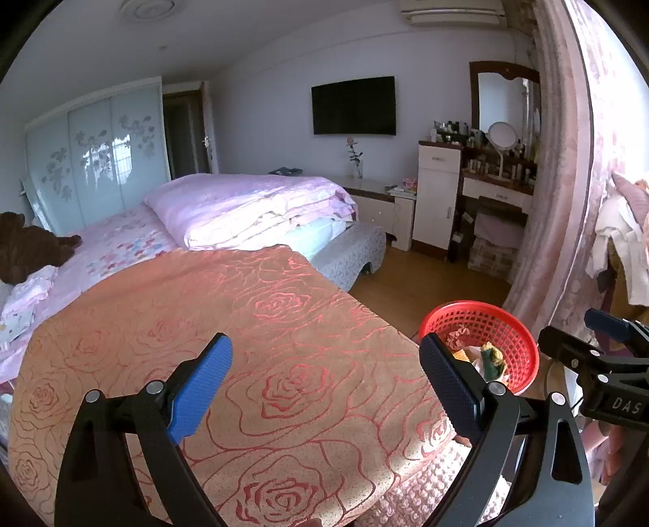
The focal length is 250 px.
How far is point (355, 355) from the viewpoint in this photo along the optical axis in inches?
10.17

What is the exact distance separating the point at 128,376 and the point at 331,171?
8.251 ft

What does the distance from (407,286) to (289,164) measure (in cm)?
215.0

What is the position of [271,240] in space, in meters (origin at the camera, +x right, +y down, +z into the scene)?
(-0.208, -0.115, 0.958)

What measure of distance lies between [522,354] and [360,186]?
6.061 feet

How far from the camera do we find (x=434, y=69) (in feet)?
4.267

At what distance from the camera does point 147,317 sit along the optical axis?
30.4 centimetres

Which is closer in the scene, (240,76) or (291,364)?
(291,364)

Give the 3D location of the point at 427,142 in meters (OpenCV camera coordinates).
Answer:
(0.647, -0.801, 1.332)

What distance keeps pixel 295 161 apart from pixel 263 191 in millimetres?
1897

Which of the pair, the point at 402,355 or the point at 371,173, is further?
the point at 371,173

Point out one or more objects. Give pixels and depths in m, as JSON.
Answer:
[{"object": "basket", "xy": [515, 324], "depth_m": 0.331}, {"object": "cloth", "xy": [264, 345], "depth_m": 0.273}, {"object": "pink folded quilt", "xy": [252, 211], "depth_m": 0.897}]

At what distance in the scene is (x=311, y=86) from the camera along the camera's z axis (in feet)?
6.771

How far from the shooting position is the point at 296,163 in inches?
106.38

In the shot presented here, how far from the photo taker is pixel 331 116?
205.8cm

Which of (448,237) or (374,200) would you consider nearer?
(448,237)

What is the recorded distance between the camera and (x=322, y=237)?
1156 millimetres

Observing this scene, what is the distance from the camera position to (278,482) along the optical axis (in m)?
0.138
